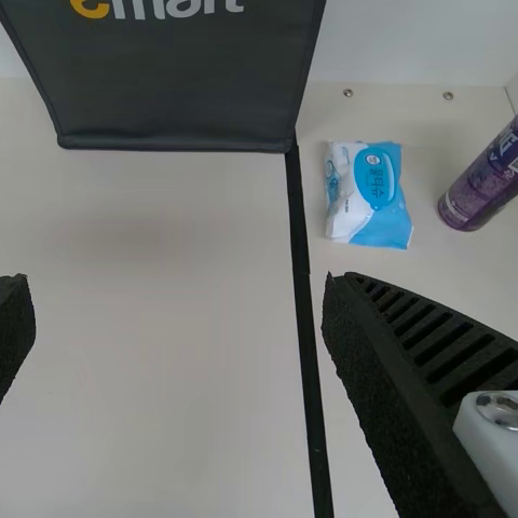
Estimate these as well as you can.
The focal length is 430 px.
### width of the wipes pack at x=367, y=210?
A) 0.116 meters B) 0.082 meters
B)

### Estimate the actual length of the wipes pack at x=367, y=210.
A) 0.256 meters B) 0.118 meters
B)

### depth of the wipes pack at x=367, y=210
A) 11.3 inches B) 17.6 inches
B)

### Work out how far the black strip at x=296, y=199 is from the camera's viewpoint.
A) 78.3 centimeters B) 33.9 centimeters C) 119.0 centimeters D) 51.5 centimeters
D)

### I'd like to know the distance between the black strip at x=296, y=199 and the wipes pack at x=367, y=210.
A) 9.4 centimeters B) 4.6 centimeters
A)

